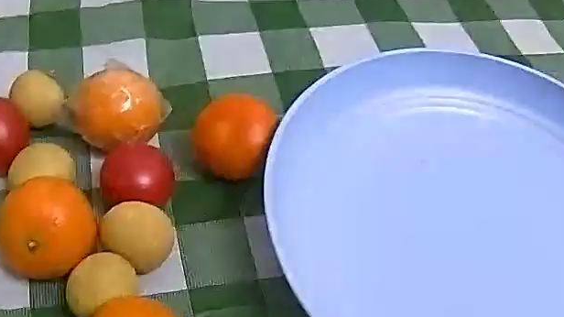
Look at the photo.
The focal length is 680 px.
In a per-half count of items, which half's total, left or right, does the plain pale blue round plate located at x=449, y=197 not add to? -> Left
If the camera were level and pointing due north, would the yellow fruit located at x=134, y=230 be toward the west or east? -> West
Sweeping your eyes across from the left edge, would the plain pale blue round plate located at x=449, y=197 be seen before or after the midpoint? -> After
